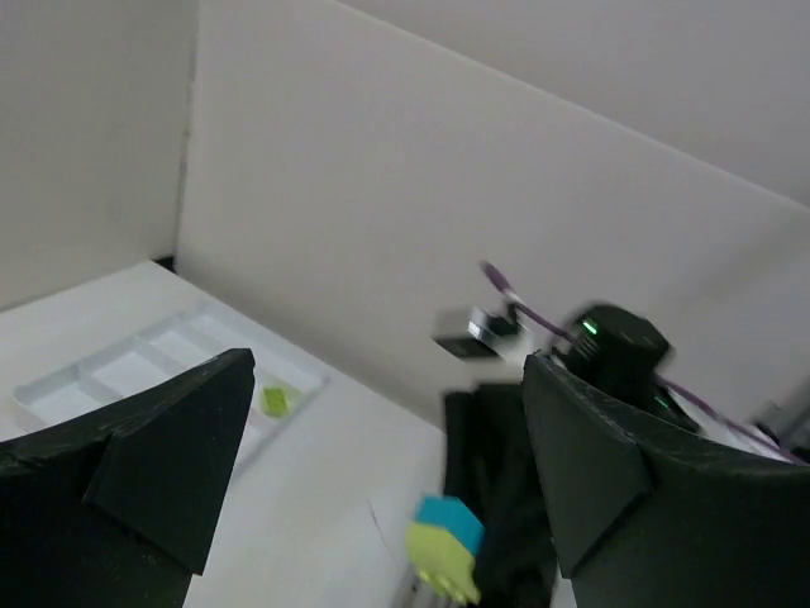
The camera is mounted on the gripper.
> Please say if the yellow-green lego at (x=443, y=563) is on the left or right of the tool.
Right
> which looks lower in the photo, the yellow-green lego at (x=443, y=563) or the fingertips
The yellow-green lego at (x=443, y=563)
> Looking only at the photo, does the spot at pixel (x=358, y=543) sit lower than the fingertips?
Yes
